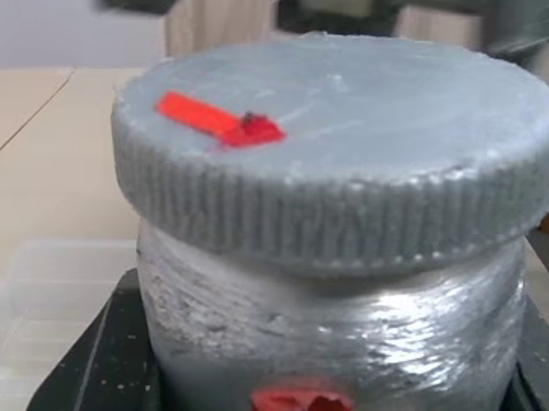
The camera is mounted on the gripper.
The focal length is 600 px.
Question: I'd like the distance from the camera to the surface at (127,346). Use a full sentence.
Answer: The distance from the camera to the surface at (127,346) is 6.8 cm.

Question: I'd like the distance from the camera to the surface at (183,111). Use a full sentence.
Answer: The distance from the camera to the surface at (183,111) is 6.2 cm.

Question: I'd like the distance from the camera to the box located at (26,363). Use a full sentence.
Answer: The distance from the camera to the box located at (26,363) is 26.0 cm.

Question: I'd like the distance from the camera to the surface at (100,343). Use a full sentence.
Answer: The distance from the camera to the surface at (100,343) is 6.9 cm.

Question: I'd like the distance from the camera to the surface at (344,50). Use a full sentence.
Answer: The distance from the camera to the surface at (344,50) is 7.8 cm.

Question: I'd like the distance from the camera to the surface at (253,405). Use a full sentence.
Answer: The distance from the camera to the surface at (253,405) is 5.9 cm.

